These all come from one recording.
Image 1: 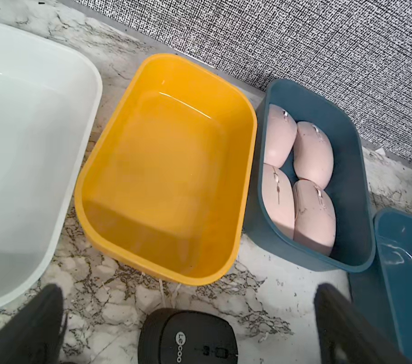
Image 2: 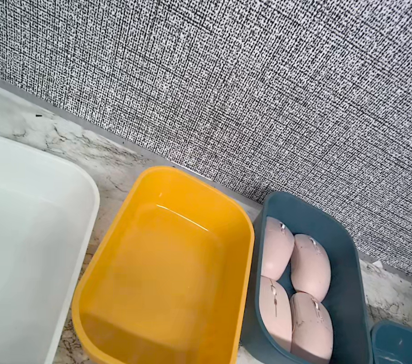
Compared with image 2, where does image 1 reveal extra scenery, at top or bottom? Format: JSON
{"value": "bottom"}
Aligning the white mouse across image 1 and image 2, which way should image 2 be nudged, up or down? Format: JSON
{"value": "up"}
